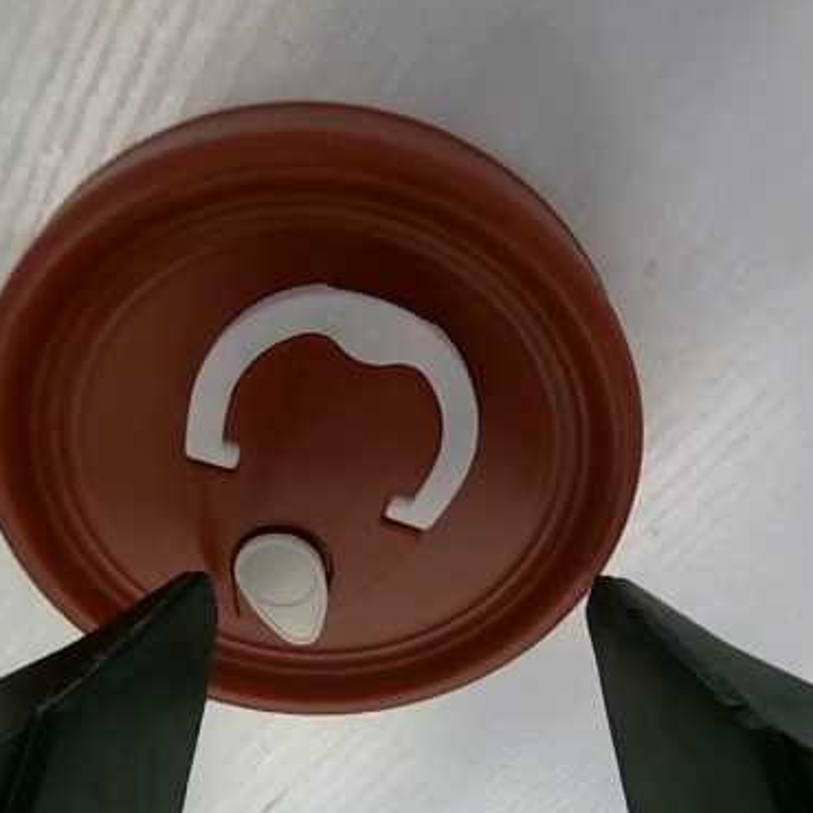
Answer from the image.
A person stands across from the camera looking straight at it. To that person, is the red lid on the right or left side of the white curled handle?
Right
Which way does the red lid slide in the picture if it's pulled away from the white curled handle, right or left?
Left
